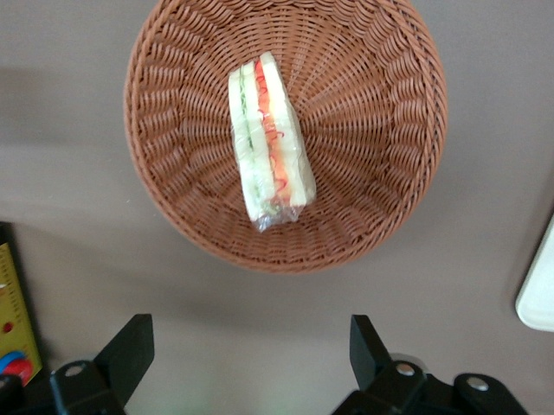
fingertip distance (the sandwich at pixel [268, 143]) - 14.9 centimetres.
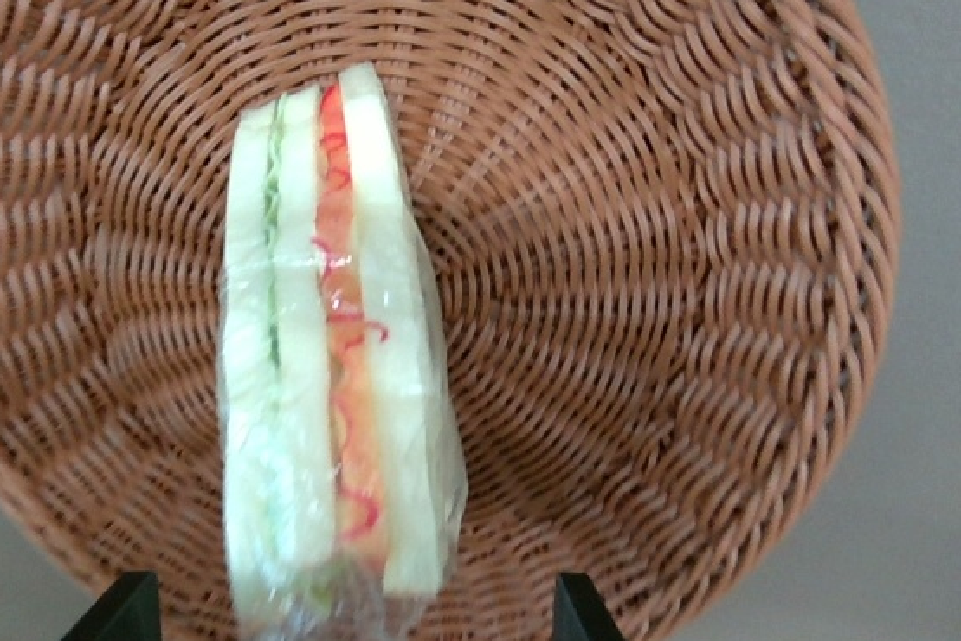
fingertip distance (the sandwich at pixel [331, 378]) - 5.1 centimetres.
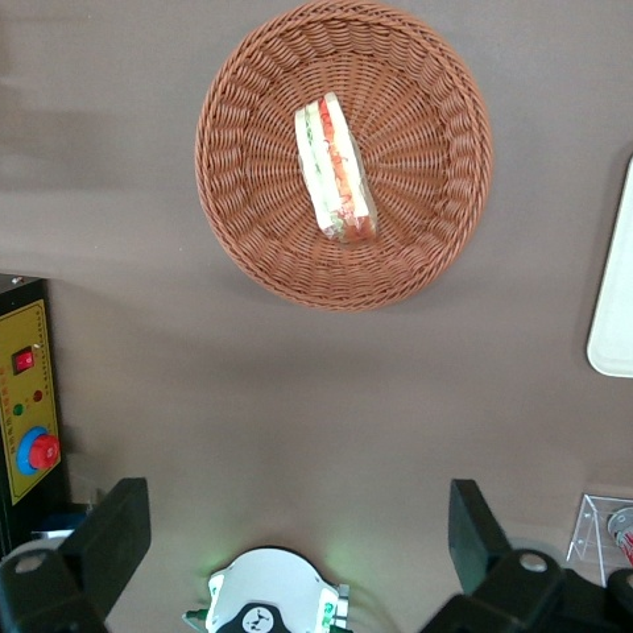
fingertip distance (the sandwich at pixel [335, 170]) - 35.3 centimetres.
